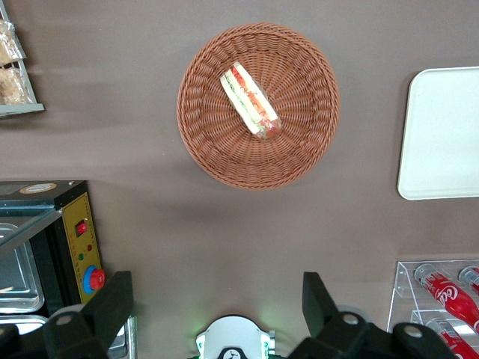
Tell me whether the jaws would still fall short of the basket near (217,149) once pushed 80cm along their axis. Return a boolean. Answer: False
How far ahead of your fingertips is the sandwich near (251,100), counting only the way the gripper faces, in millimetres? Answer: The forward offset of the sandwich near (251,100) from the gripper's fingertips along the gripper's pointing direction is 336mm.
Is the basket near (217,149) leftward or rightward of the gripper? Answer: The basket near (217,149) lies to the gripper's left.
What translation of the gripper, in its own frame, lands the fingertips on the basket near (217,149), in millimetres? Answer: The fingertips will meet the basket near (217,149) after a gripper-frame move of 34mm to the left, 50mm up and 437mm forward.
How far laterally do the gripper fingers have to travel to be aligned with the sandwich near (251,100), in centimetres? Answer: To line the gripper up with the sandwich near (251,100), it needs to move 3.0cm to the right.
